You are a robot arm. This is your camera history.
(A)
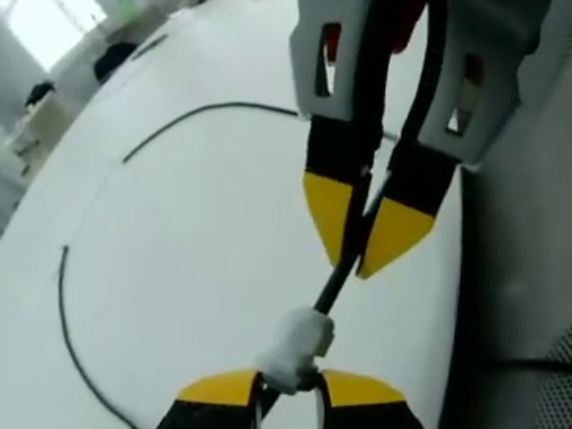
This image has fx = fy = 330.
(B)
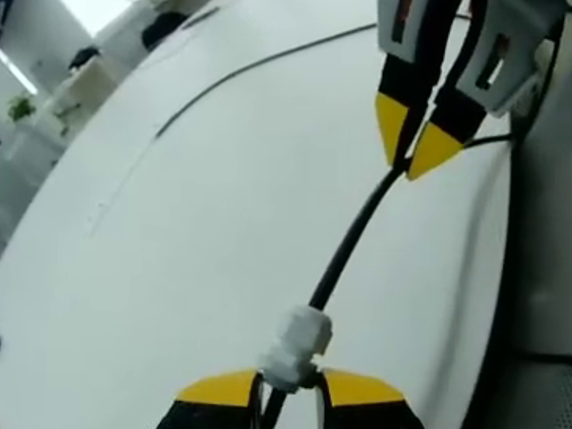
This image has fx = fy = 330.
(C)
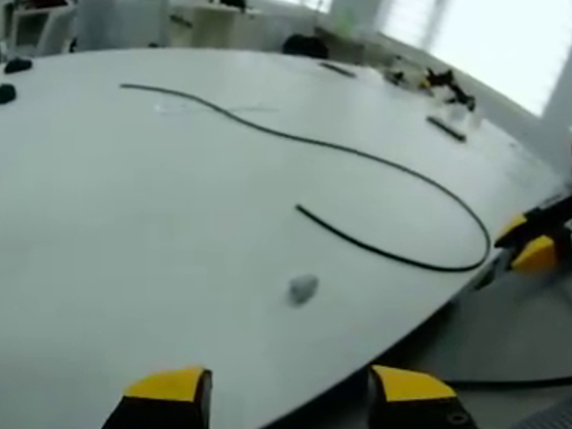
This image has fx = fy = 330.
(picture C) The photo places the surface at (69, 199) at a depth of 36 centimeters.
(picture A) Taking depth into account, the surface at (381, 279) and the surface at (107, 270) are 35 centimeters apart.
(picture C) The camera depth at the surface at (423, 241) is 49 centimeters.
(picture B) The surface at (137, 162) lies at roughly 56 centimeters from the camera.
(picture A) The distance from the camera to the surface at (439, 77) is 8 centimeters.
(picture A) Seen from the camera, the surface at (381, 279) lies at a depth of 24 centimeters.
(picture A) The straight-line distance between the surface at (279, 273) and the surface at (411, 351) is 13 centimeters.
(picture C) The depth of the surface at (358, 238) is 45 centimeters.
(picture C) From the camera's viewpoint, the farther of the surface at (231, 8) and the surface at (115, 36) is the surface at (231, 8).
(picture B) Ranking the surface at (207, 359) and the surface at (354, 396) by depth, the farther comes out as the surface at (207, 359).
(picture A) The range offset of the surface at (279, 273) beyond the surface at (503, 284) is 9 centimeters.
